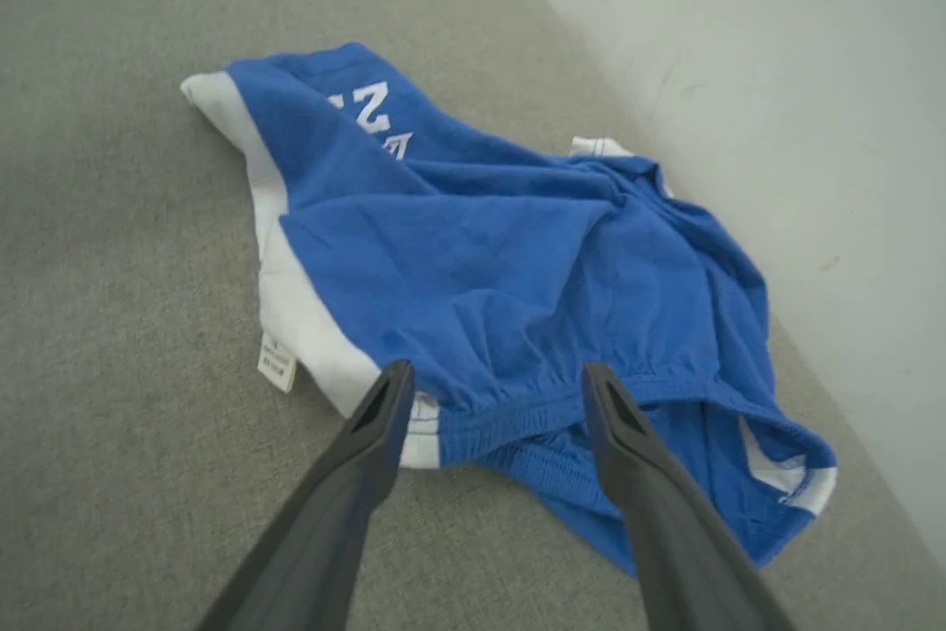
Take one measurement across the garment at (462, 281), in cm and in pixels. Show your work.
True size ≈ 30.2 cm
Edges: (248, 179), (834, 458)
Apparent size = √((834 - 248)² + (458 - 179)²) = 649 px
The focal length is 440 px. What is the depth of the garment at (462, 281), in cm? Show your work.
Distance = focal length · true size / apparent size = 440 · 30.2 / 649 = 20.5 cm
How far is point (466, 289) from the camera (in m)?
0.194
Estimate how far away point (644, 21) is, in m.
0.471
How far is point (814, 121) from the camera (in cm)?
35.1
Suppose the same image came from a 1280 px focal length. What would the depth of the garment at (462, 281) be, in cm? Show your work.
Distance = focal length · true size / apparent size = 1280 · 30.2 / 649 = 59.6 cm
